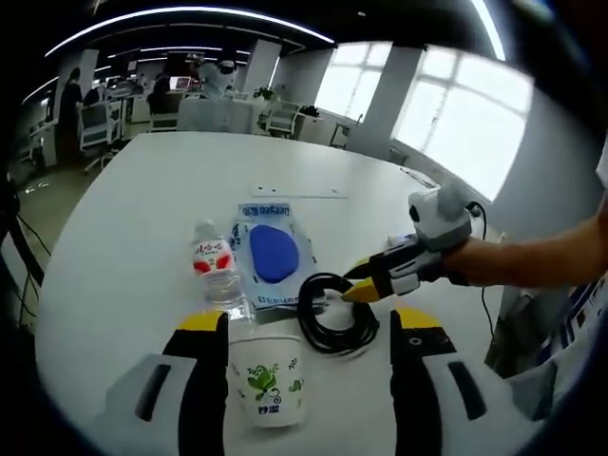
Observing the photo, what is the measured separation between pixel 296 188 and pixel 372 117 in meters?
3.004

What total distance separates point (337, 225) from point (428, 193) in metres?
0.254

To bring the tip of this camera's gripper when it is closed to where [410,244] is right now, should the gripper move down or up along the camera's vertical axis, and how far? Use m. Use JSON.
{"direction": "up", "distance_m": 0.025}

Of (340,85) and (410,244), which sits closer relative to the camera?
(410,244)

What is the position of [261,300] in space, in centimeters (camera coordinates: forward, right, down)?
(22.2, -5.7, 8.9)

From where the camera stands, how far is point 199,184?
0.406m

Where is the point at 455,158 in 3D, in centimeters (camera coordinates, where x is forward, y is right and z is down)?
(186.7, 178.6, -82.7)

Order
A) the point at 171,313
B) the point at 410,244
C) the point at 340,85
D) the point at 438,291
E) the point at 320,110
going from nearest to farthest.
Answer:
the point at 171,313 → the point at 410,244 → the point at 438,291 → the point at 340,85 → the point at 320,110

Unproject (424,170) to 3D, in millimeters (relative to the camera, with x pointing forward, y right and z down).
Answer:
(2236, 1495, -721)

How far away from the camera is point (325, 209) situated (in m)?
0.483

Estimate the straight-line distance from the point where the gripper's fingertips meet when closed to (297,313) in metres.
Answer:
0.114

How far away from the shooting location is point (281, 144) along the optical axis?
2.868 feet

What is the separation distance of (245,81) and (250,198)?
581.7 cm

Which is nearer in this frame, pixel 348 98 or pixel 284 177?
pixel 284 177

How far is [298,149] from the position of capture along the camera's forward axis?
0.883 metres

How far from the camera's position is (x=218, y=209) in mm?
358

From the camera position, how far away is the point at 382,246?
42.7 cm

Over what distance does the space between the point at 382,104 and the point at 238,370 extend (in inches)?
134.61

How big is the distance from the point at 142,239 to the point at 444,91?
122.94 inches

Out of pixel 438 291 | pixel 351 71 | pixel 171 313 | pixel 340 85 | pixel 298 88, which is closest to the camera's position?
pixel 171 313

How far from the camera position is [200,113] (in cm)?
79.9

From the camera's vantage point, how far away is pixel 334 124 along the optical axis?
331.7 centimetres

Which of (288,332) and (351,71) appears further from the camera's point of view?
(351,71)

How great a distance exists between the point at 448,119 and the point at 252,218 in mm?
2741

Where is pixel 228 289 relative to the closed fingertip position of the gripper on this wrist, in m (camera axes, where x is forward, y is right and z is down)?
(0.061, -0.080, 0.014)

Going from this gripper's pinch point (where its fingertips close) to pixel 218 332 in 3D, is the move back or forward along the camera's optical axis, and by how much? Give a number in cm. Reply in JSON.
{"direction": "back", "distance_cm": 4.7}

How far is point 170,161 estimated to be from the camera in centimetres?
45.9
